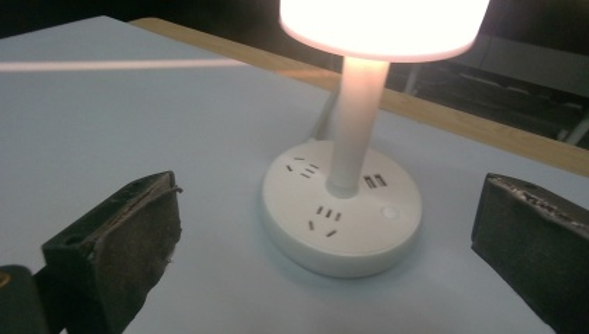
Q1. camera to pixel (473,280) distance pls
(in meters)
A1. 0.203 m

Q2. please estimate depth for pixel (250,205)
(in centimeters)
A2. 24.2 cm

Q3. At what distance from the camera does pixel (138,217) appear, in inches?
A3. 2.7 in

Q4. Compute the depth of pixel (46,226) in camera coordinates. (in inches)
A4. 8.5 in

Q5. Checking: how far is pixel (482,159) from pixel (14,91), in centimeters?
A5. 52.9 cm

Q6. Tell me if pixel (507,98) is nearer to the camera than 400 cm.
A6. yes

